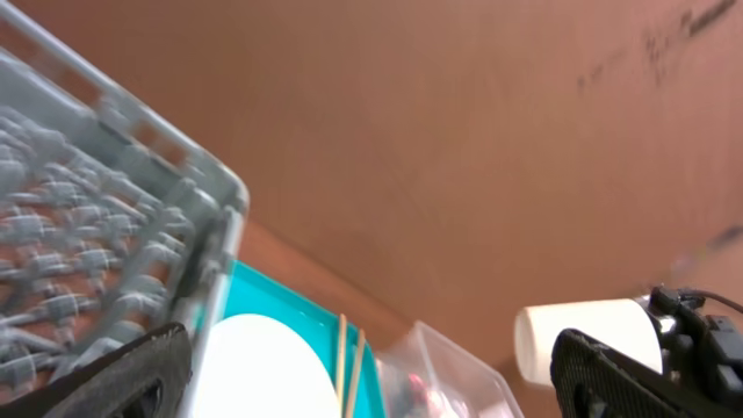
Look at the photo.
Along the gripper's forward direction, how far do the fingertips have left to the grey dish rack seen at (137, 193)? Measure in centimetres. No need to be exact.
Around 31 centimetres to go.
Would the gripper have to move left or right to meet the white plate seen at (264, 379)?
That's left.
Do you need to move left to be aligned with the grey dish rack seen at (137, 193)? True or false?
True.
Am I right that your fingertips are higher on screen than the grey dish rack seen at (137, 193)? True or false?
False.
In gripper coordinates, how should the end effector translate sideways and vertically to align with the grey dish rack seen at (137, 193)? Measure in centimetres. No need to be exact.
Go 26 centimetres to the left and 9 centimetres down.
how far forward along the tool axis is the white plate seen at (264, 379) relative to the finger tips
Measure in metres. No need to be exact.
Close to 0.22 metres.
